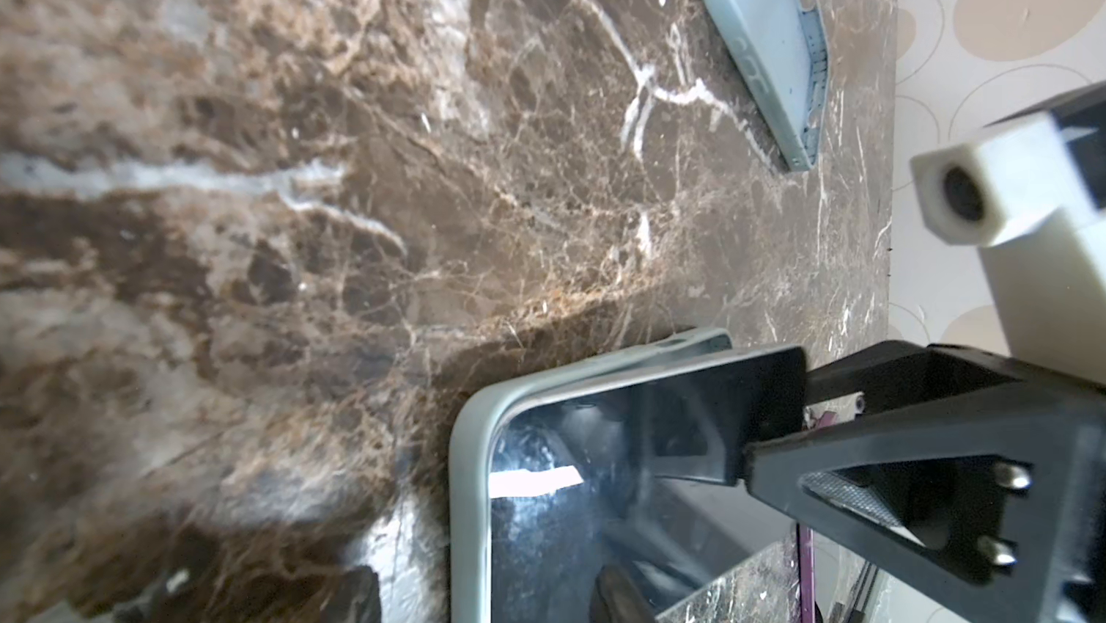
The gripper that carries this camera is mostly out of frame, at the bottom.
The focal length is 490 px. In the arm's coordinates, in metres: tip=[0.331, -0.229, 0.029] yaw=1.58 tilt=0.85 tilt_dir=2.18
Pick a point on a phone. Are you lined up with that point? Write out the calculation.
Phone: at (595, 450)
Going straight down, the gripper lands at: (415, 558)
Gap right in the picture ≈ 0.044 m
Gap up in the picture ≈ 0.018 m
Picture right, in the arm's axes = (cos(yaw), sin(yaw)) = (cos(1.58), sin(1.58)) = (-0.009, 1.000)
Picture up, in the arm's axes = (-sin(yaw), cos(yaw)) = (-1.000, -0.009)
Move = gap right × picture right + gap up × picture up = 0.044 × (-0.009, 1.000) + 0.018 × (-1.000, -0.009) = (-0.018, 0.044) m
Target = tip + move = (0.331, -0.229) + (-0.018, 0.044) = (0.313, -0.185) m
Distance to move = √((-0.018)² + 0.044²) = 0.048 m
Lined up (within 0.02 m)? 0.048 ≥ 0.02, so no
